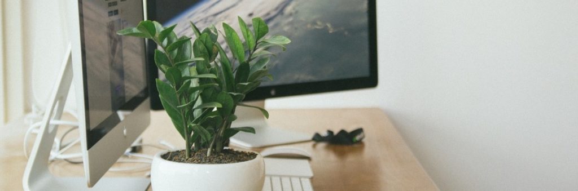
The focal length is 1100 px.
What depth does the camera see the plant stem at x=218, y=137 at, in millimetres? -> ~1561 mm
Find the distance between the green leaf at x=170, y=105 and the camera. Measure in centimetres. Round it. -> ~153 cm
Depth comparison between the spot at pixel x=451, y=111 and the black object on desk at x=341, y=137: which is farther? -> the spot at pixel x=451, y=111
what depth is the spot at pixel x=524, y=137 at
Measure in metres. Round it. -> ~2.78 m
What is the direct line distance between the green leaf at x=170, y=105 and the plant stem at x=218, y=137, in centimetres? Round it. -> ~9 cm
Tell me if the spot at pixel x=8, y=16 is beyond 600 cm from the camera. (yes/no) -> no
